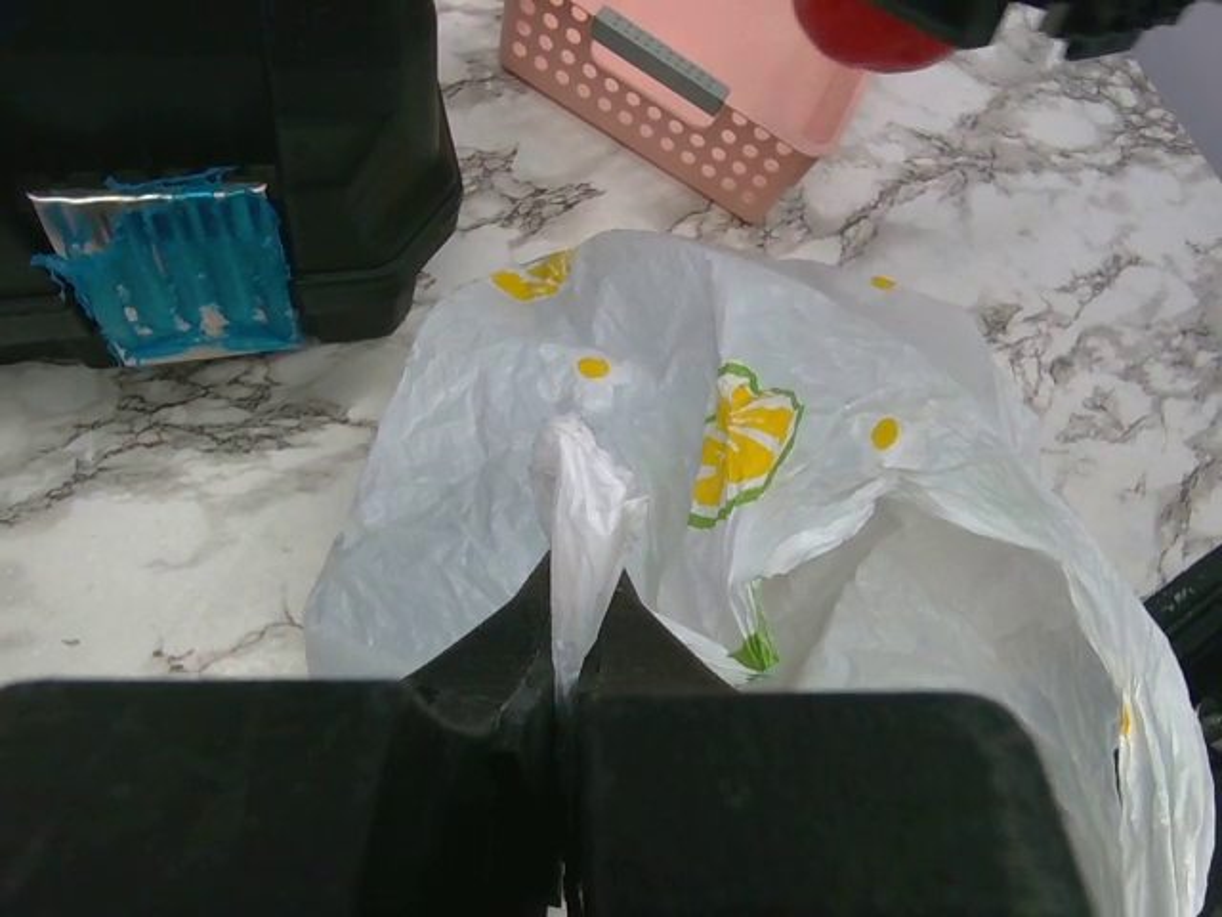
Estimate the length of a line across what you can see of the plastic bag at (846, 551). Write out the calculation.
Real size ≈ 29.7 cm
Edges: (389, 412), (1169, 650)
Size in the image = sqrt((1169 - 389)^2 + (650 - 412)^2) = 816 px
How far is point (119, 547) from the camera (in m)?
0.324
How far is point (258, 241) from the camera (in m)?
0.249
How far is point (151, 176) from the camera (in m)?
0.230
